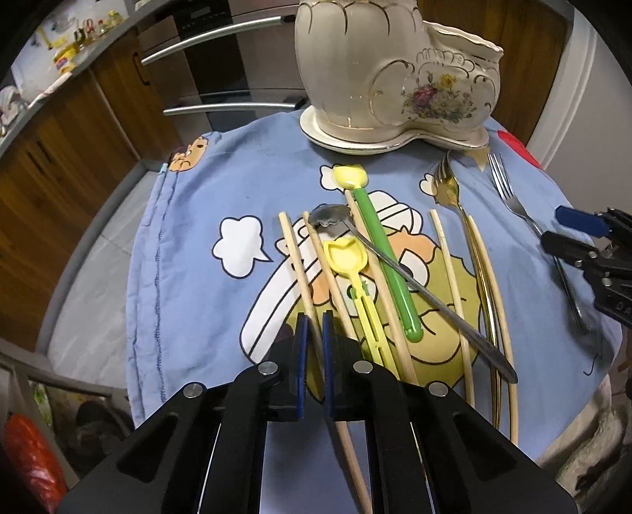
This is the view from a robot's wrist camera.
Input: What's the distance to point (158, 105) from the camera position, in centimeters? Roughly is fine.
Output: Approximately 59 centimeters.
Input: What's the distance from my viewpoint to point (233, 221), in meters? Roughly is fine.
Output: Roughly 0.16 meters.
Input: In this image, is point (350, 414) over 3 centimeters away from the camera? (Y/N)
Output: Y
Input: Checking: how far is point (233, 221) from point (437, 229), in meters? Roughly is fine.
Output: About 0.14 meters, straight-line.
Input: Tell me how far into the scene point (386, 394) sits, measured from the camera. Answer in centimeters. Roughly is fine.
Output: It's 6 centimeters away.
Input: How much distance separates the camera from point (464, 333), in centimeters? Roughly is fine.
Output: Maybe 11 centimeters.
